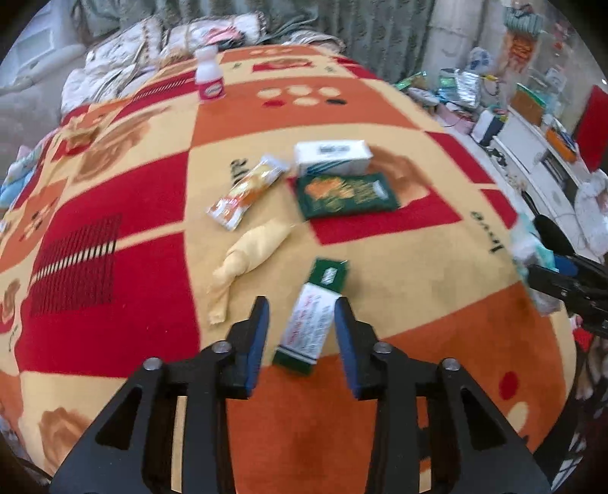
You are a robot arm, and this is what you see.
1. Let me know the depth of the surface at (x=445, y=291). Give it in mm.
about 164 millimetres
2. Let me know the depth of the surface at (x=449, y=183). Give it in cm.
about 23.8 centimetres
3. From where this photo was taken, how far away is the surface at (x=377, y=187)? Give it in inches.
about 8.2 inches
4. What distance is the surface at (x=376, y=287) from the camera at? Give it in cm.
about 16.6 centimetres
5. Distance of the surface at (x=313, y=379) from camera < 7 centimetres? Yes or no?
no
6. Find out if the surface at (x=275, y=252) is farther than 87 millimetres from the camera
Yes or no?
yes
